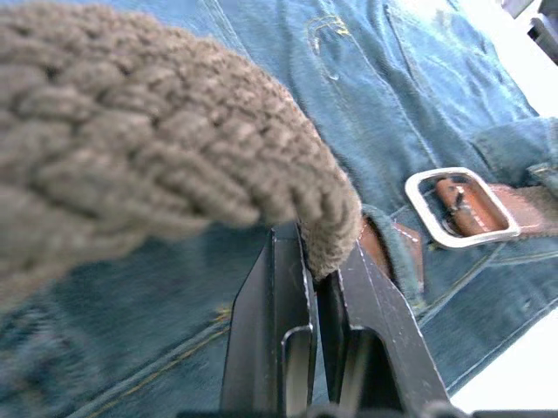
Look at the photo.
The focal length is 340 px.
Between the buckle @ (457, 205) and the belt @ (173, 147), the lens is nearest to the belt.
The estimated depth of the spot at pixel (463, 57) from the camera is 12.4 inches.
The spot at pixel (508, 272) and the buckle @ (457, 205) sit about 1.8 inches from each other.
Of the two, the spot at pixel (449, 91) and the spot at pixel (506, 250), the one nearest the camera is the spot at pixel (506, 250).
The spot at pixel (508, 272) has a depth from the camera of 7.0 inches.
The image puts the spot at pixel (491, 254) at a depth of 6.7 inches.
